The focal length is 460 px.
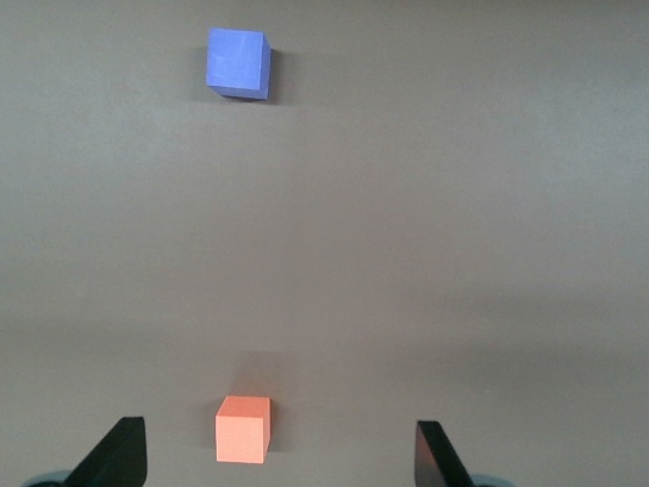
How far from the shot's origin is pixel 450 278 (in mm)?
593

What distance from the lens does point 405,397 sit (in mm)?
616

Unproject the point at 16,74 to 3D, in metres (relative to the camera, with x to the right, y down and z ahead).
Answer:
(-0.384, -0.211, 0.569)

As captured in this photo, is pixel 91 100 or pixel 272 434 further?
pixel 272 434

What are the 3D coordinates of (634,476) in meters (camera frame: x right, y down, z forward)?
(0.425, 0.321, 0.624)

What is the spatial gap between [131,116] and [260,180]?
0.586 ft

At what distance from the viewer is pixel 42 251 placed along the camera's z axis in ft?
1.96

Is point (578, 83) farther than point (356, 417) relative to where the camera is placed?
No

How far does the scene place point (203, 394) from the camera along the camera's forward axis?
621 millimetres

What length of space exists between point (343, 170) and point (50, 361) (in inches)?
18.76

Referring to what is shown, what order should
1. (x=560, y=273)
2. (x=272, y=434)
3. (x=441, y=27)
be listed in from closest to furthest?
(x=441, y=27), (x=560, y=273), (x=272, y=434)

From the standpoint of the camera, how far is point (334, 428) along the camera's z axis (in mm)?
624

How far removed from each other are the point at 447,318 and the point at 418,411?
0.14 meters

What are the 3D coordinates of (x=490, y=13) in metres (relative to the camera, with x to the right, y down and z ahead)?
(0.194, -0.269, 0.551)

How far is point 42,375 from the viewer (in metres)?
0.62

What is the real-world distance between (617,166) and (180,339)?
1.961ft

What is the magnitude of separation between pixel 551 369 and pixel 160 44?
648 millimetres

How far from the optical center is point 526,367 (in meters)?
0.61

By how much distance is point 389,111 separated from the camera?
567 millimetres

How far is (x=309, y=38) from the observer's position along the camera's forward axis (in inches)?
21.97

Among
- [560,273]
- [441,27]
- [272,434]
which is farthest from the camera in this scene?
[272,434]

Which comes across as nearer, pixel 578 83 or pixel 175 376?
pixel 578 83

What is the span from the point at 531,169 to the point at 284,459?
19.87 inches
